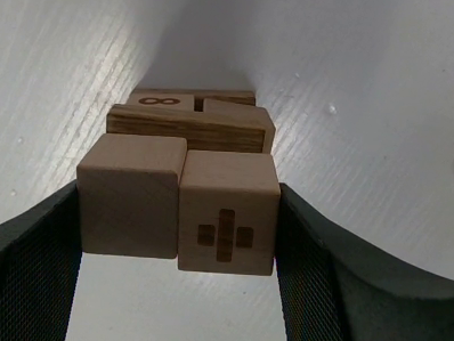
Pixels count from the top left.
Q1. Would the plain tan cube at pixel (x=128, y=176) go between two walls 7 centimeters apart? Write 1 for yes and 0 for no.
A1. 1

